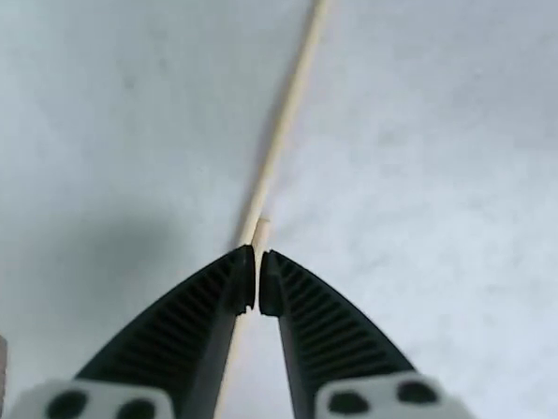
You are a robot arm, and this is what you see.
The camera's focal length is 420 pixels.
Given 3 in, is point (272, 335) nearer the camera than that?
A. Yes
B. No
B
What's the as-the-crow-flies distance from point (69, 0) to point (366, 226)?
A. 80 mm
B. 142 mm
B
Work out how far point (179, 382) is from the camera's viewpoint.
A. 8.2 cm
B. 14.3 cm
A
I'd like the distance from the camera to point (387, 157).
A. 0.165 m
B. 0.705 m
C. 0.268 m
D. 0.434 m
A
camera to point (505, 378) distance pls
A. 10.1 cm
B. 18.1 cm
B
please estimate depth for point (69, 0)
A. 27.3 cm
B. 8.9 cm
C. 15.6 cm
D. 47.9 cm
C
